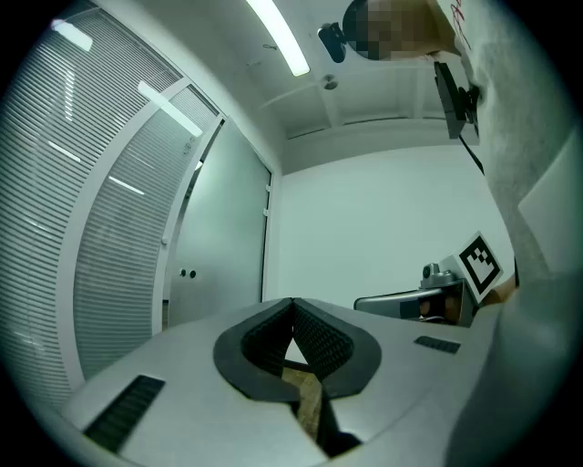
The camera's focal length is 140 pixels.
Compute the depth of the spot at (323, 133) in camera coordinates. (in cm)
202.6 centimeters
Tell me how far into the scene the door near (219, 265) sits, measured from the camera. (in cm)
80.2 centimeters
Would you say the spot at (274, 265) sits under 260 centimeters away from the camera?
Yes
